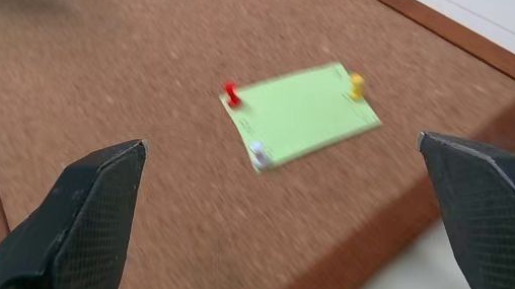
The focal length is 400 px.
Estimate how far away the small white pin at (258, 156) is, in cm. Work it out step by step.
Real size ≈ 1.5 cm
Endpoints: (252, 142), (265, 169)
Size in pixels = √((265 − 252)² + (169 − 142)²) = 30 px
Distance from the camera = focal length × real size / size in pixels = 400 × 1.5 / 30 = 20.0 cm
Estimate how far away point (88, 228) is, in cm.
6.8
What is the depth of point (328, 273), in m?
0.16
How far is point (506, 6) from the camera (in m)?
0.28
